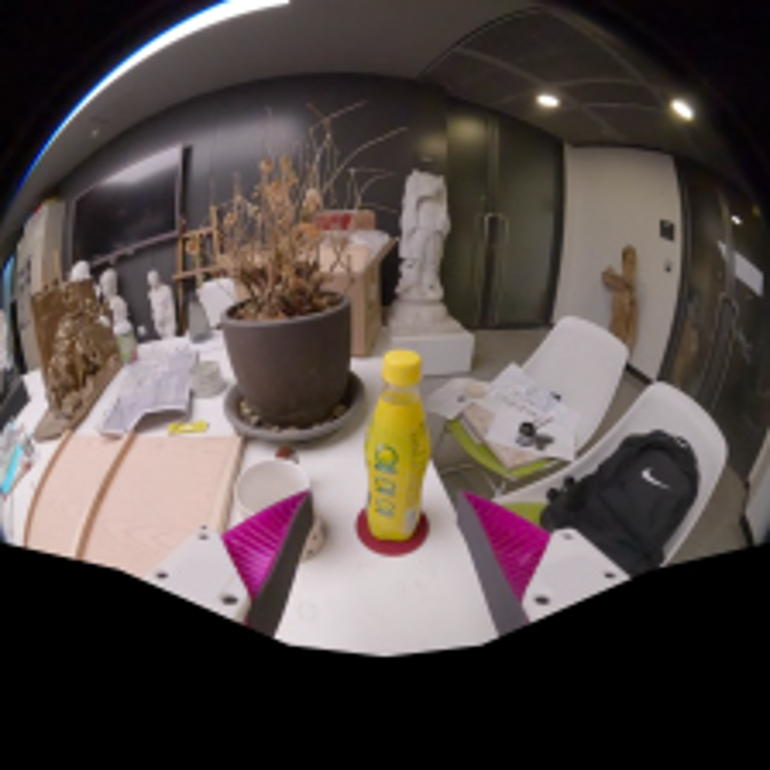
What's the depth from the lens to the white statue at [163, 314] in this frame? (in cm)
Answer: ~192.1 centimetres.
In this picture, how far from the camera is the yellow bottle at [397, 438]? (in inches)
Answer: ~9.6 inches.
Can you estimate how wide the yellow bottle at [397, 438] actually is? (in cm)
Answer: ~5.4 centimetres.
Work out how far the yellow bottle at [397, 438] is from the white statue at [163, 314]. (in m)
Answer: ~2.568 metres.
